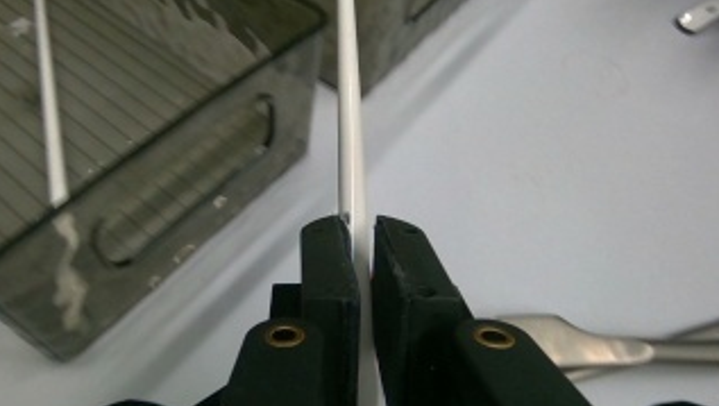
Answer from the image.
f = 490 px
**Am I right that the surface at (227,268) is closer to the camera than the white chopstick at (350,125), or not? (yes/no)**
No

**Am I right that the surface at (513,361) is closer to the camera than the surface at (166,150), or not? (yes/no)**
Yes

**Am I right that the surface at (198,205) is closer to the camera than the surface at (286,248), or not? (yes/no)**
Yes

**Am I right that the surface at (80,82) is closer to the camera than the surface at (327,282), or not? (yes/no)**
No

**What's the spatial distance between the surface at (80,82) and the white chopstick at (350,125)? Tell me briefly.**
~19.4 cm

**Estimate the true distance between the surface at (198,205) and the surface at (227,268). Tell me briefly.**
Around 3.6 cm.

